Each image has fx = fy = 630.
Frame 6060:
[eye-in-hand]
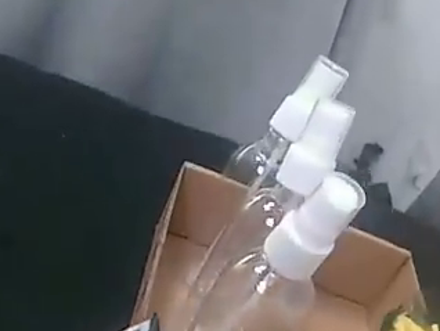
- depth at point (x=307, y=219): 239 mm
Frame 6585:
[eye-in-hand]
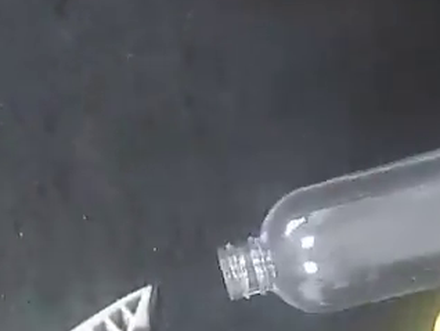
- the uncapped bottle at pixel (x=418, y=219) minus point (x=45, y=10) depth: -40 mm
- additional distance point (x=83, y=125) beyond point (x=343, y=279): 38 mm
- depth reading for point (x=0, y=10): 243 mm
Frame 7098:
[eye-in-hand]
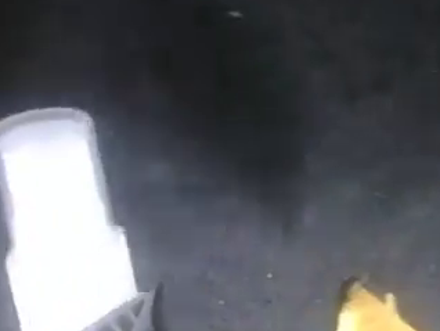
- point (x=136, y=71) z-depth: 128 mm
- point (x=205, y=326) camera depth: 160 mm
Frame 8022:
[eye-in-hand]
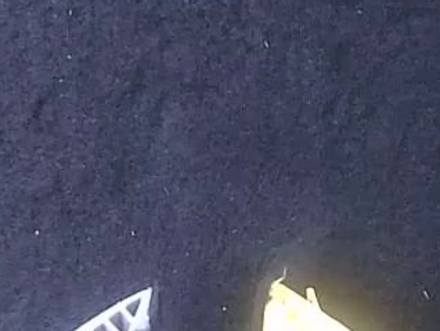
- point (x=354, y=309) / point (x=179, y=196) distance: 53 mm
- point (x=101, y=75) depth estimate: 178 mm
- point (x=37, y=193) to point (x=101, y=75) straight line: 37 mm
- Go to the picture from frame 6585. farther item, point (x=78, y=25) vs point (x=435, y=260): point (x=78, y=25)
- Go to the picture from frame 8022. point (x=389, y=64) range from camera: 174 mm
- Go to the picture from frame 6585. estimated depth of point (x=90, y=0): 240 mm
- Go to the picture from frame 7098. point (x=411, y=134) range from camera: 145 mm
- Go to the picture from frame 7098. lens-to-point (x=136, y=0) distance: 122 mm
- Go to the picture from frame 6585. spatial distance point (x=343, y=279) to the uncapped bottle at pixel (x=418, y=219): 31 mm
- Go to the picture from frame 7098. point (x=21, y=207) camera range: 134 mm
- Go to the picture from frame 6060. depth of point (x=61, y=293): 333 mm
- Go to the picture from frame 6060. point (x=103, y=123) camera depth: 480 mm
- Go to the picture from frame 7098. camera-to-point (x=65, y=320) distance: 148 mm
